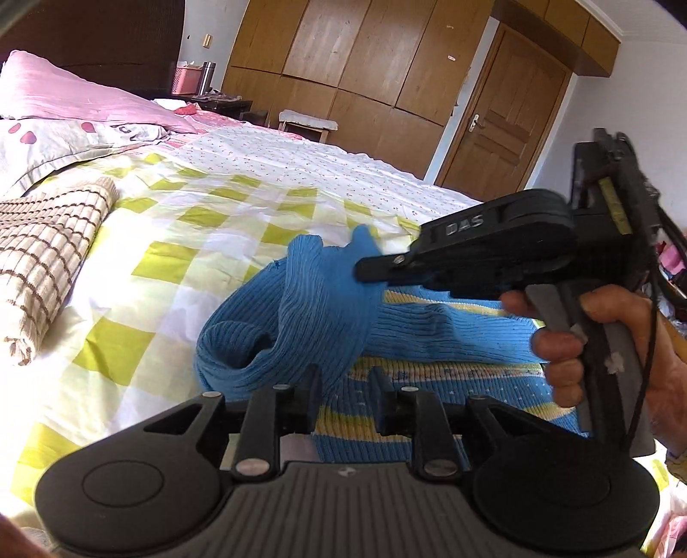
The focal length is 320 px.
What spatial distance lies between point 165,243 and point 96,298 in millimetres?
101

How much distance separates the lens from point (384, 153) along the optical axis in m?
2.196

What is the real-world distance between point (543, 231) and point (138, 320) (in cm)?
28.0

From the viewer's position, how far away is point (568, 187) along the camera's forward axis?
223.9 cm

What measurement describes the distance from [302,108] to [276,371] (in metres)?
2.331

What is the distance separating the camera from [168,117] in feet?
2.262

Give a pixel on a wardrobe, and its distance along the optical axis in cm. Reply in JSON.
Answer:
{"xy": [365, 73], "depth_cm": 185.0}

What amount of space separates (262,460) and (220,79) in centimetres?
257.1

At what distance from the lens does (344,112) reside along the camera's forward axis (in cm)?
201.8

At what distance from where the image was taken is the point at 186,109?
102.6 centimetres

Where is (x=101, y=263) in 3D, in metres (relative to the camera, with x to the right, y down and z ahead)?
(-0.240, -0.034, 0.244)

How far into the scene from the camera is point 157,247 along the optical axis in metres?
0.288

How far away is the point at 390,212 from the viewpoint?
0.659 m

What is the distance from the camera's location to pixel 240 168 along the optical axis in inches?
25.02

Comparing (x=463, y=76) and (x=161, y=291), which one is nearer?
(x=161, y=291)

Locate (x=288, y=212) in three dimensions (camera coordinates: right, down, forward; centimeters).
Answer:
(-8.6, -12.8, 46.1)

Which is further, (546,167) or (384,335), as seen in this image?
(546,167)

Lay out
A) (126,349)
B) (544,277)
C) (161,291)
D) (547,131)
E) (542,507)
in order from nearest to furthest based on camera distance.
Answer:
1. (542,507)
2. (544,277)
3. (126,349)
4. (161,291)
5. (547,131)
